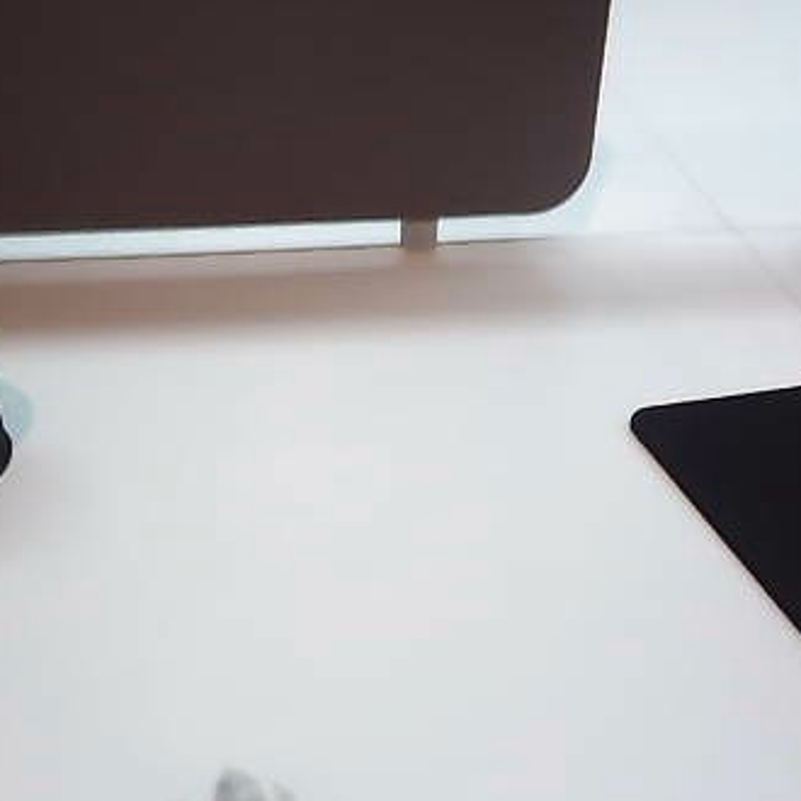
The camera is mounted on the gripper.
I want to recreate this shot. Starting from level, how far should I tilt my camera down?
32°
